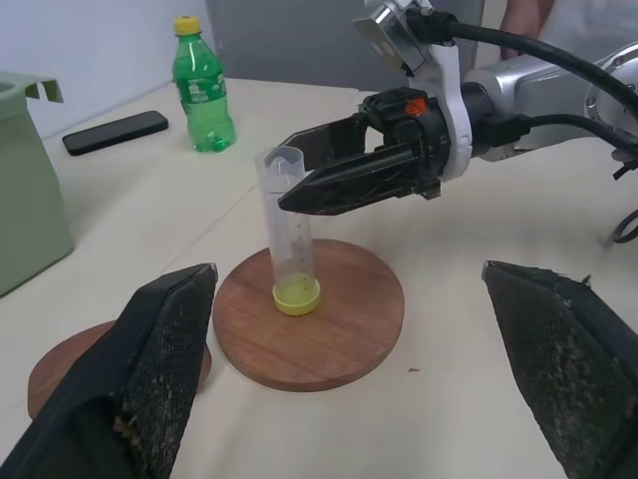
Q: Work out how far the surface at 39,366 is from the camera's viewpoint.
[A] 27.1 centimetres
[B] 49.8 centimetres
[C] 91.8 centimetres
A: A
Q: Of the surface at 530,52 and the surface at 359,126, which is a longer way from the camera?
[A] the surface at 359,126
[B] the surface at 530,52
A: A
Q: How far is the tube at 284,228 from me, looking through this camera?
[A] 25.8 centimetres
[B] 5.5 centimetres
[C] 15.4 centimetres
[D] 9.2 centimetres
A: A
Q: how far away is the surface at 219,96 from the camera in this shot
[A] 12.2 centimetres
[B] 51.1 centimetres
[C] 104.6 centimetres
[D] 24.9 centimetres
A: B
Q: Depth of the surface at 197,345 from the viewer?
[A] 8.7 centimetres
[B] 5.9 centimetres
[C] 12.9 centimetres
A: A
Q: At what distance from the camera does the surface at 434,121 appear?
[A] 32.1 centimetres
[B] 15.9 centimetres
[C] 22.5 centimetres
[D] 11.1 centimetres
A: C
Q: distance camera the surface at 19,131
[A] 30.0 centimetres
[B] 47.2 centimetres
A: A
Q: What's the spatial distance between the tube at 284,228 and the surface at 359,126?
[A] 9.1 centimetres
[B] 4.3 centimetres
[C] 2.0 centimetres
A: A
